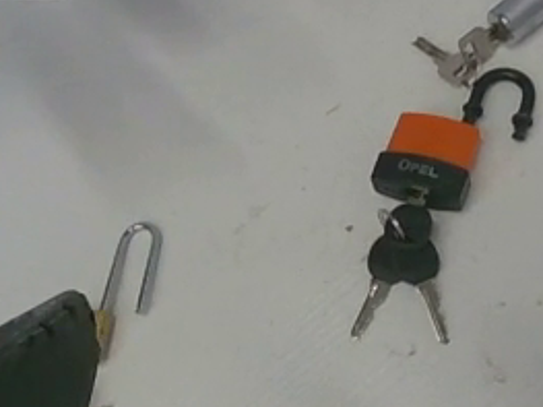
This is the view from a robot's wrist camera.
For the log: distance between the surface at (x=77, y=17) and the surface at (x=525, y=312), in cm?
34.2 cm

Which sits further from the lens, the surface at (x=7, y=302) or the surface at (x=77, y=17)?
the surface at (x=77, y=17)

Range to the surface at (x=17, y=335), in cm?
12.1 cm

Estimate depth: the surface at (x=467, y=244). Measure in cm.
38.2 cm

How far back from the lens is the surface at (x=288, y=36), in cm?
46.9 cm

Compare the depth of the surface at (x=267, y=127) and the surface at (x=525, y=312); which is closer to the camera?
the surface at (x=525, y=312)

